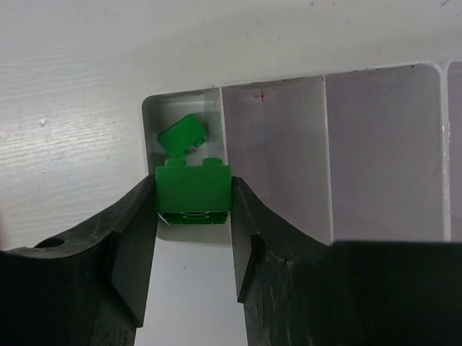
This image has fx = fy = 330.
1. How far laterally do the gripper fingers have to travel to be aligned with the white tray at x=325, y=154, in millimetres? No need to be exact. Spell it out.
right sixty-seven millimetres
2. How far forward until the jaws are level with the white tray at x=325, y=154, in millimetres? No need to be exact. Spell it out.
twenty-four millimetres
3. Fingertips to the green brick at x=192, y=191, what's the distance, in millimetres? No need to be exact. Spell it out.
nine millimetres
